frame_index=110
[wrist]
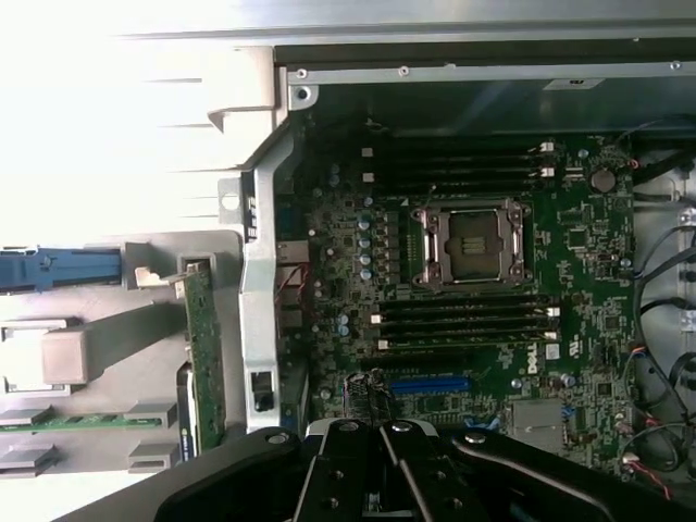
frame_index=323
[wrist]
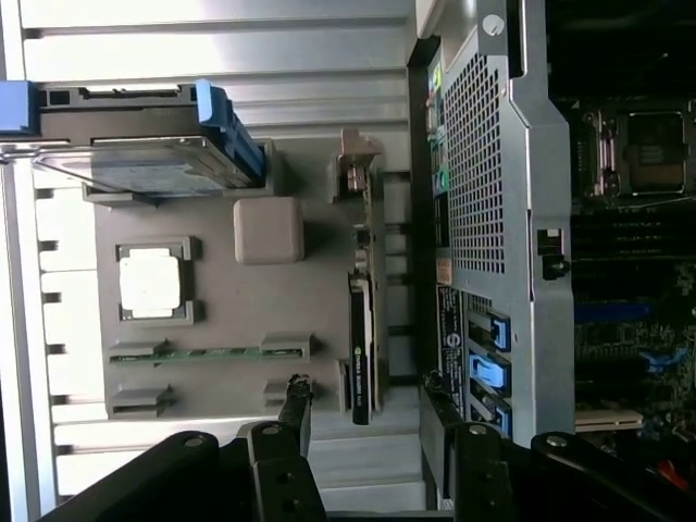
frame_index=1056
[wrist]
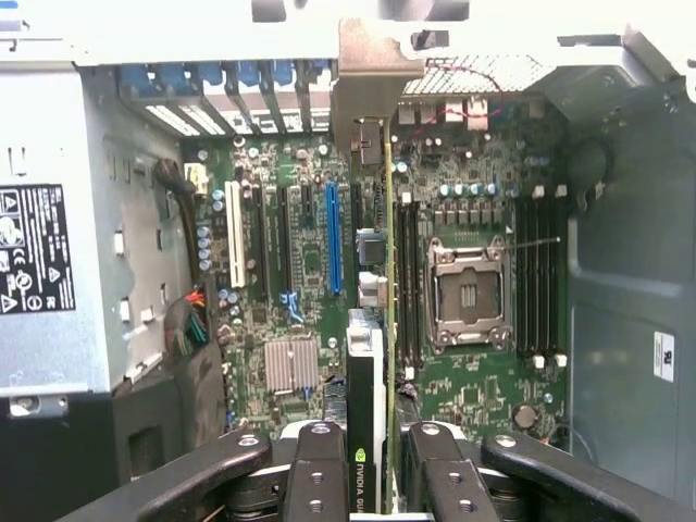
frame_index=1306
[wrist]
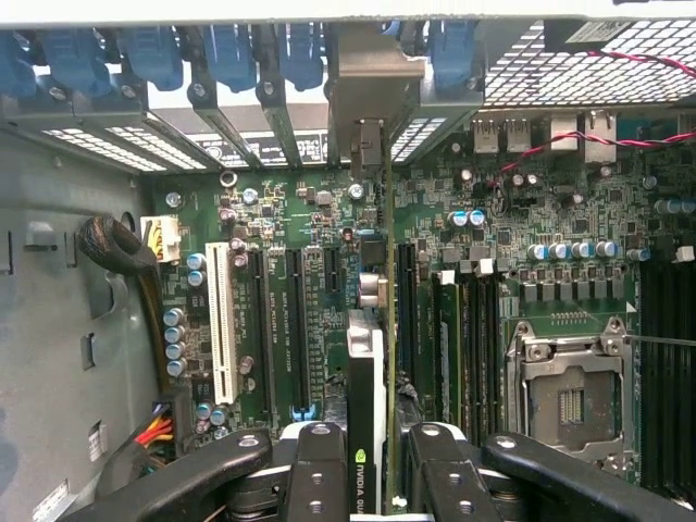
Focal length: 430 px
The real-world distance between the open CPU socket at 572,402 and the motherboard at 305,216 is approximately 0.189 m.
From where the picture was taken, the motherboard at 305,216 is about 0.237 m away.
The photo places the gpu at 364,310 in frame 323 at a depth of 0.254 m.
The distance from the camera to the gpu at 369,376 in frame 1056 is 0.123 m.
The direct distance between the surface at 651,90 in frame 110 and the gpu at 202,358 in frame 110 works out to 0.351 m.
